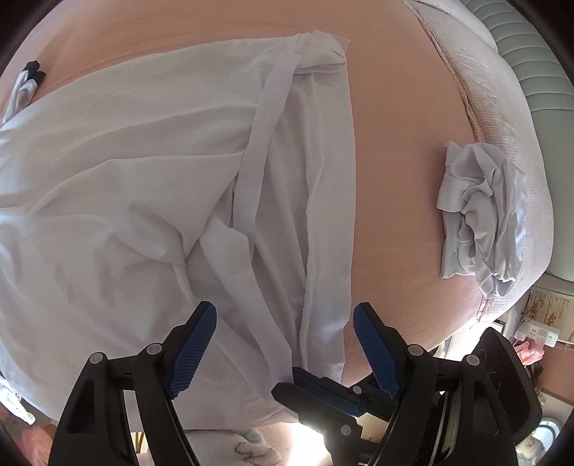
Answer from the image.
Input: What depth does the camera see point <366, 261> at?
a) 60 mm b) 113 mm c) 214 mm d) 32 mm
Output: c)
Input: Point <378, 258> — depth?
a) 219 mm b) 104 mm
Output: a)
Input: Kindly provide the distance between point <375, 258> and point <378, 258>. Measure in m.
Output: 0.004 m
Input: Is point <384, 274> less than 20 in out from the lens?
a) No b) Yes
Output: b)
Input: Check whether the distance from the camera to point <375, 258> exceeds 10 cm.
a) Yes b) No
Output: a)
